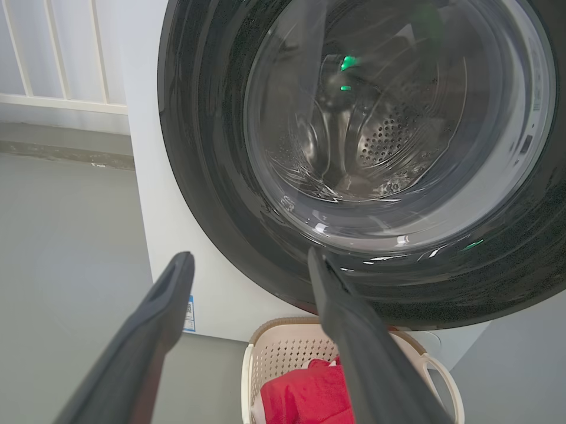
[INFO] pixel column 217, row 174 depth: 13.3 in
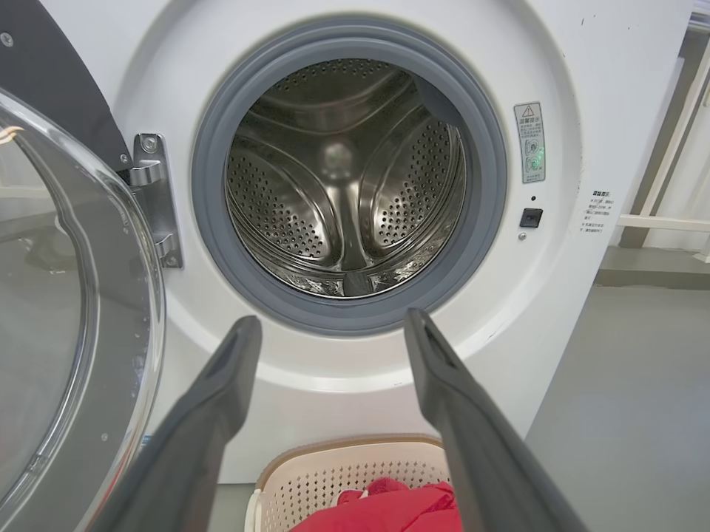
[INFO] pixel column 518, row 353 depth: 17.4 in
